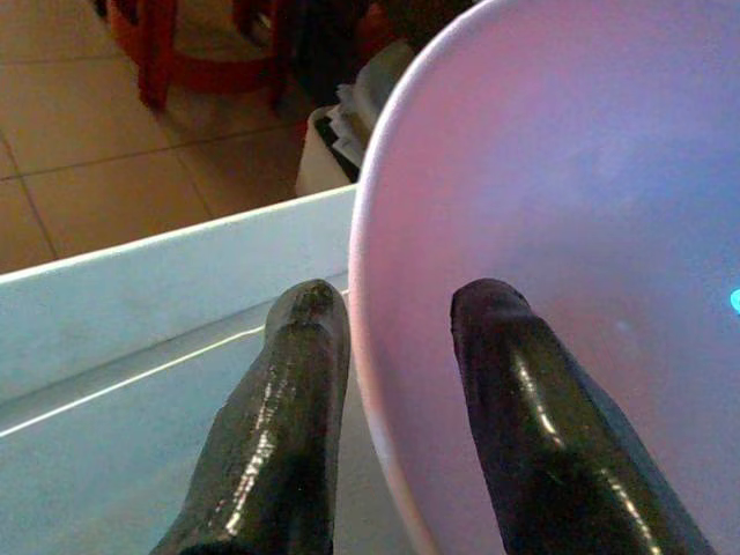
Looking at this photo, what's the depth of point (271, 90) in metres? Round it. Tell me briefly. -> 1.03 meters, roughly.
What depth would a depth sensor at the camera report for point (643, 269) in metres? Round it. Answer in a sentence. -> The depth is 0.14 meters.
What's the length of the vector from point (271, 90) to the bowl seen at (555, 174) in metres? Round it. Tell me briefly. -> Looks like 1.01 meters.
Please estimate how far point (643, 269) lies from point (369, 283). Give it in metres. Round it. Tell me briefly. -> Around 0.10 meters, point to point.
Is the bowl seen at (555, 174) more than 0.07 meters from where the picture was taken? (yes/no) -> yes
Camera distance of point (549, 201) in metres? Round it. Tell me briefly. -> 0.13 meters or so.
